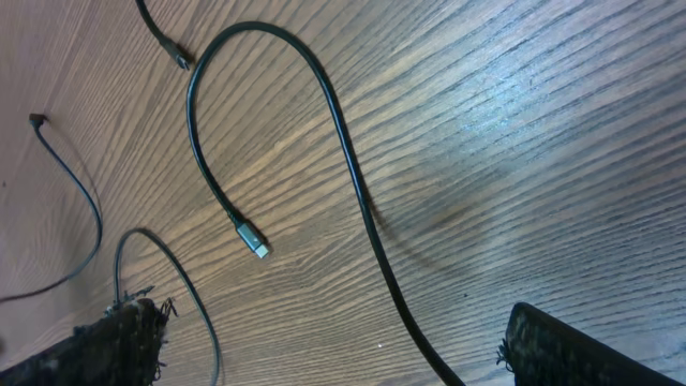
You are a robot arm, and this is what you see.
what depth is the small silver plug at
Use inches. 10 inches.
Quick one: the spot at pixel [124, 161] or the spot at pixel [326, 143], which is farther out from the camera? The spot at pixel [124, 161].
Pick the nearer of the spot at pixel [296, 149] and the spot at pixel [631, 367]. The spot at pixel [631, 367].
